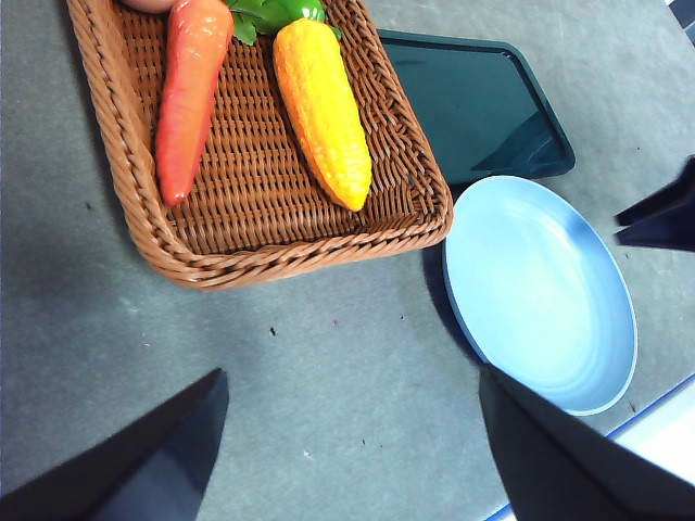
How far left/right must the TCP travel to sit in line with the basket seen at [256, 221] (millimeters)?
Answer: 64 millimeters left
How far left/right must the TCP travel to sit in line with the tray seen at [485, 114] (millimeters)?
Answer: 128 millimeters right
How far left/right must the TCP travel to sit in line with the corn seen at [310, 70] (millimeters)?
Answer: 31 millimeters left
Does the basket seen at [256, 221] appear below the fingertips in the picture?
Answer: no
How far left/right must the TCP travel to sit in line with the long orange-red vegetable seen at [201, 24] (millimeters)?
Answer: 96 millimeters left
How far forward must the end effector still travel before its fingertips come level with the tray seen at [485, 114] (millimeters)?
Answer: 407 millimeters
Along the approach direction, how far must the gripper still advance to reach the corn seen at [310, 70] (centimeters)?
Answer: 24.7 centimeters
